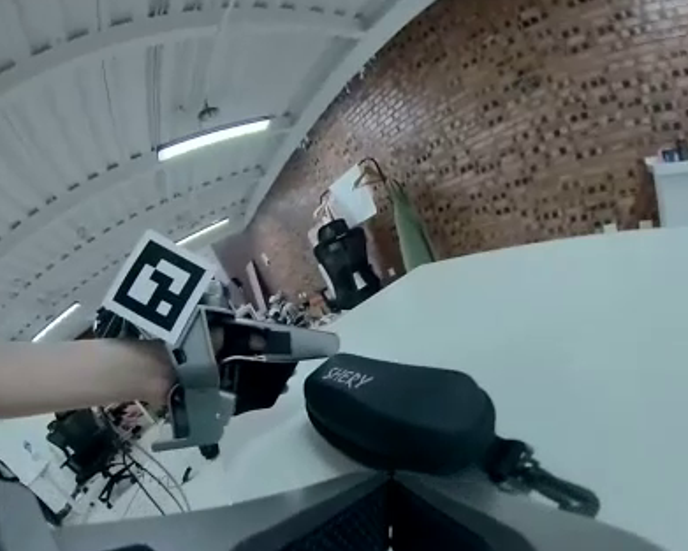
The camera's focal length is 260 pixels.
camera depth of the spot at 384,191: 249.0 cm
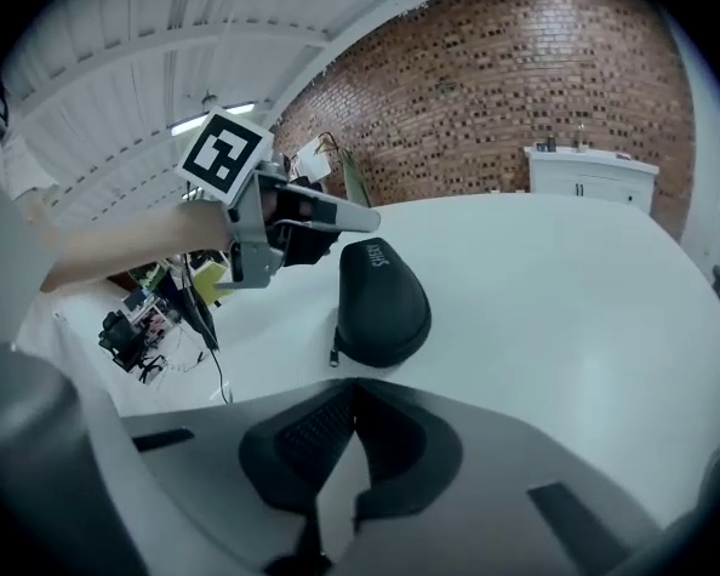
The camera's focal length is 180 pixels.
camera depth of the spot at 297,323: 24.5 cm
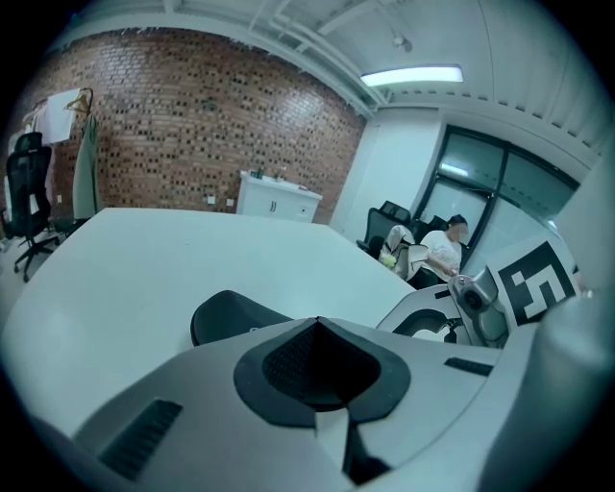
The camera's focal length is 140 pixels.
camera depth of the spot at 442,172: 155.4 cm
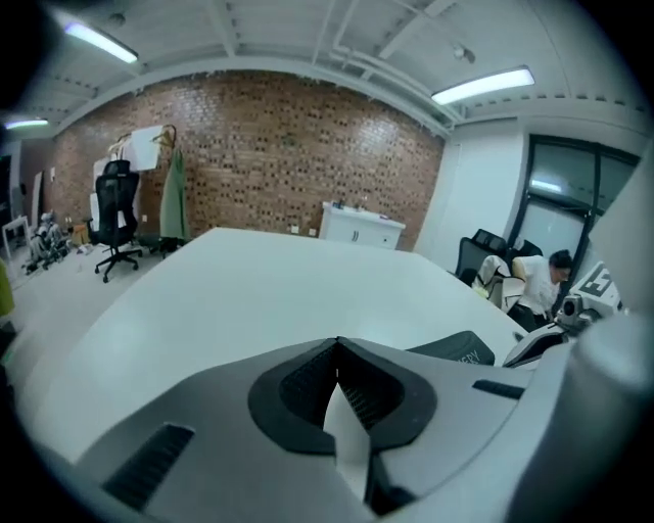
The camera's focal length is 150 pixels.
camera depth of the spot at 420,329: 21.7 cm
